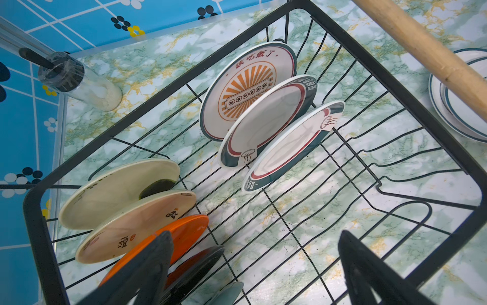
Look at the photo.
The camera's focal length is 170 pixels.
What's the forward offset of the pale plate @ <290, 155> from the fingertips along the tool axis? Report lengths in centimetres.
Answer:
16.8 cm
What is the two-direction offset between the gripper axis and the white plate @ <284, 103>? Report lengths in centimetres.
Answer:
4.9 cm to the right, 2.2 cm up
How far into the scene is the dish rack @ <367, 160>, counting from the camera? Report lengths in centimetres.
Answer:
32.4 cm
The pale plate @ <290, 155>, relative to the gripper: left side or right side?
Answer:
Right
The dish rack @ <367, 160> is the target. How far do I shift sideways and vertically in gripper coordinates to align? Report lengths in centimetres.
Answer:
21.9 cm to the right, 8.8 cm down
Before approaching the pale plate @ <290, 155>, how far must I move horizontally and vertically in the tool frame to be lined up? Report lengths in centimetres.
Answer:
5.9 cm to the right, 4.9 cm down
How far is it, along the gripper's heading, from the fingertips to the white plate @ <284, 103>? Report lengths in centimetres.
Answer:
18.8 cm
